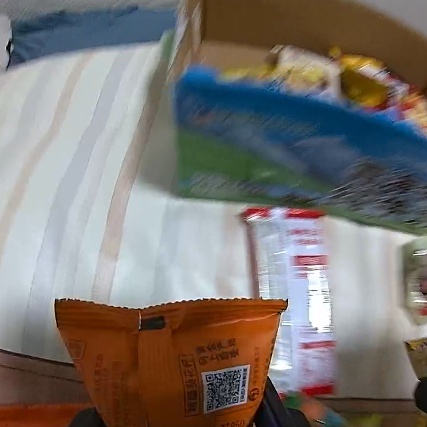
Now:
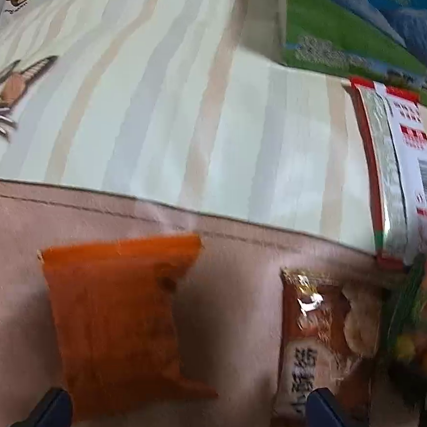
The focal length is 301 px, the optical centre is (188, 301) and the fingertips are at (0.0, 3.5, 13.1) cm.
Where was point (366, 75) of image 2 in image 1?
[266, 199]
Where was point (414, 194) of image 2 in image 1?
[299, 328]
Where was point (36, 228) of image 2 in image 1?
out of view
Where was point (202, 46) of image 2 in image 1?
[103, 179]
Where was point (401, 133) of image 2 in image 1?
[293, 266]
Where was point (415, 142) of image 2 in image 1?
[308, 270]
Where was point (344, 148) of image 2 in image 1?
[229, 291]
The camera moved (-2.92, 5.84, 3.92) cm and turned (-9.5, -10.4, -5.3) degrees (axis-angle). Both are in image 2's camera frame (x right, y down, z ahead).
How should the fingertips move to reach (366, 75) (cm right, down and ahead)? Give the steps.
Same point in image 1: (266, 199)
Lens distortion: too large to triangulate
Depth ~ 13.2 cm
Right of the camera ~ 12.2 cm
Down from the camera ~ -15.4 cm
From the fingertips = (right, down, depth) - fingertips = (12.2, -15.4, 13.2) - (0.0, 3.5, 13.1) = (12.2, -18.9, 0.1) cm
Between the fingers? no
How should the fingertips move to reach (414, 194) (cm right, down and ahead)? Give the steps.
Same point in image 1: (299, 328)
Lens distortion: too large to triangulate
Depth ~ 13.3 cm
Right of the camera ~ 13.5 cm
Down from the camera ~ -6.4 cm
From the fingertips = (right, down, depth) - fingertips = (13.5, -6.4, 13.3) - (0.0, 3.5, 13.1) = (13.5, -9.9, 0.2) cm
Between the fingers? no
